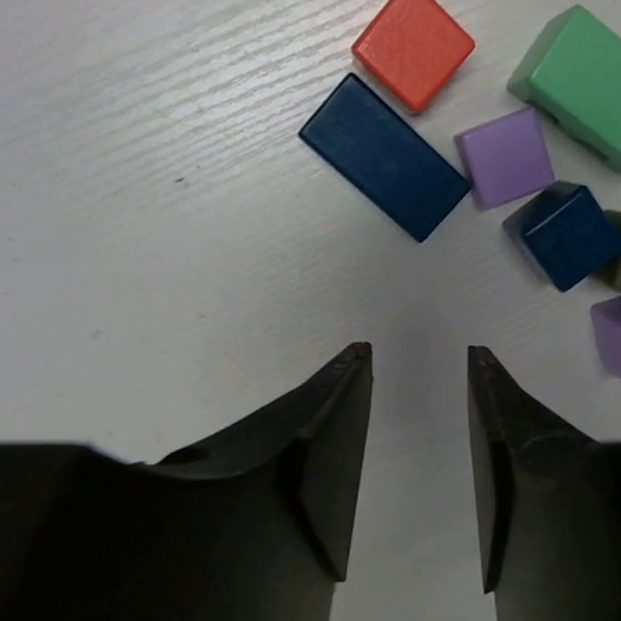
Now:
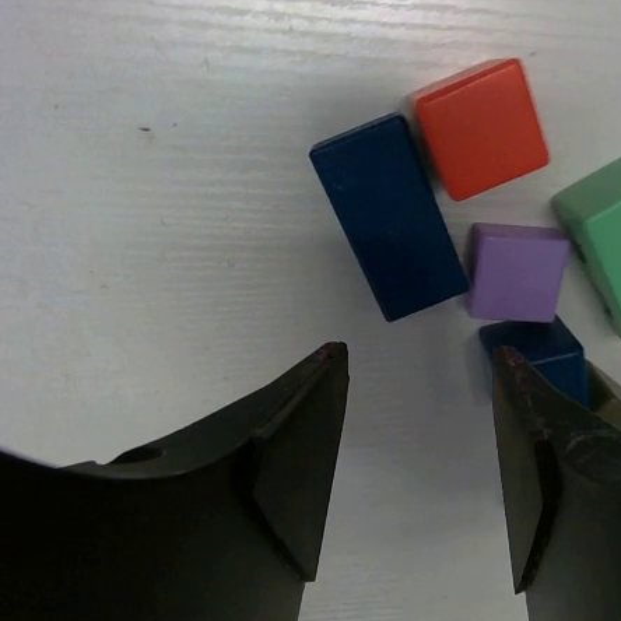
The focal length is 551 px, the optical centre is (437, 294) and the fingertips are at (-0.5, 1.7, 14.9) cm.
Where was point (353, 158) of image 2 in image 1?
[332, 123]
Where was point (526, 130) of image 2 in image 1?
[442, 28]
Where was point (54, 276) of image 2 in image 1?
[164, 324]
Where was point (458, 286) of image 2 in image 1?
[461, 188]
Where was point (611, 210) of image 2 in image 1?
[546, 61]
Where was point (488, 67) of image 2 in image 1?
out of view
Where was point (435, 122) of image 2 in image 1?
[373, 59]
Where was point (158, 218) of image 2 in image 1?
[217, 246]
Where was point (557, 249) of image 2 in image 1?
[527, 119]
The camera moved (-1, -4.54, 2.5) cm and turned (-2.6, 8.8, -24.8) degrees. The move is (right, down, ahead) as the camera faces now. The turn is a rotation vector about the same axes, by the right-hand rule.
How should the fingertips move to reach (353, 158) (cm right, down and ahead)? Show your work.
In image 1: (332, 123)
Lens distortion: small
Without the rotation = (332, 123) rotated by (2.6, -8.8, 24.8) degrees = (334, 42)
Shift in y = 42 - 158 = -116 px
Pixels from centre = 42 - 294 = -252 px
Depth = (focal length × move down - pixels from centre × move ahead) / shift = (551 × (-4.54) - (-252) × 2.5) / (-116) = (-2501.54 - (-630)) / (-116) = -1871.54 / (-116) = 16.1 cm
Right of the camera = (x - centre x) × depth / focal length = (353 - 437) × 16.1 / 551 = -2.5 cm
Down from the camera = (y - centre y) × depth / focal length = (158 - 294) × 16.1 / 551 = -4.0 cm
From the fingertips = (right, down, depth) - fingertips = (-2.5, -4.0, 16.1) - (-0.5, 1.7, 14.9) = (-2.0, -5.7, 1.2) cm
Would the fingertips close on that exact spot? no
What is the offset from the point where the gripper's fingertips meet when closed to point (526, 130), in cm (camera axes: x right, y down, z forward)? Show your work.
In image 1: (442, 28)
Lens distortion: small
Without the rotation = (442, 28) rotated by (2.6, -8.8, 24.8) degrees = (478, 8)
Shift in y = 8 - 130 = -122 px
Pixels from centre = 8 - 294 = -286 px
Depth = (focal length × move down - pixels from centre × move ahead) / shift = (551 × (-4.54) - (-286) × 2.5) / (-122) = (-2501.54 - (-715)) / (-122) = -1786.54 / (-122) = 14.6 cm
Right of the camera = (x - centre x) × depth / focal length = (526 - 437) × 14.6 / 551 = 2.4 cm
Down from the camera = (y - centre y) × depth / focal length = (130 - 294) × 14.6 / 551 = -4.3 cm
From the fingertips = (right, down, depth) - fingertips = (2.4, -4.3, 14.6) - (-0.5, 1.7, 14.9) = (2.9, -6.0, -0.3) cm
Would the fingertips close on that exact spot? no
